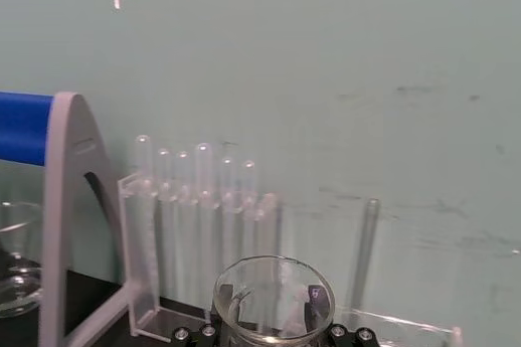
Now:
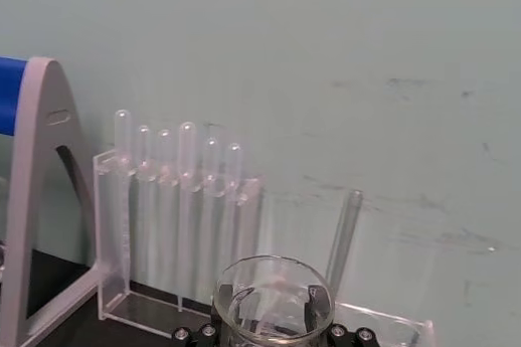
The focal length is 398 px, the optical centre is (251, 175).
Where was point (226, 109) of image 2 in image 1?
[241, 127]
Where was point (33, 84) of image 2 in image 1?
[60, 118]
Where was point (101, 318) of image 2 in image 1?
[133, 334]
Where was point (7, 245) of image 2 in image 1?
[44, 266]
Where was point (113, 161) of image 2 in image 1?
[136, 184]
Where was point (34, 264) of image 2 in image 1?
[69, 282]
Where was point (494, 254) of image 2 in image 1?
[518, 257]
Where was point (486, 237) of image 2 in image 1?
[508, 240]
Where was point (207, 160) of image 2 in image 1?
[224, 178]
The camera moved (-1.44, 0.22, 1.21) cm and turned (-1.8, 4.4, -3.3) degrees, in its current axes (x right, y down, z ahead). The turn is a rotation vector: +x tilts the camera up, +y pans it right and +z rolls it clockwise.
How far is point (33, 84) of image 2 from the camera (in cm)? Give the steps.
Same point in image 1: (60, 118)
Lens distortion: small
Without the rotation = (60, 118) rotated by (1.8, -4.4, 3.3) degrees = (24, 90)
Shift in x = 24 − 33 = -9 px, too small to triangulate
Depth by eye ≈ 33.6 cm
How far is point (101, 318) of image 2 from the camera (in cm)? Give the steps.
Same point in image 1: (133, 334)
Lens distortion: small
Without the rotation = (133, 334) rotated by (1.8, -4.4, 3.3) degrees = (92, 316)
Shift in x = 92 − 101 = -9 px, too small to triangulate
Depth by eye ≈ 42.7 cm
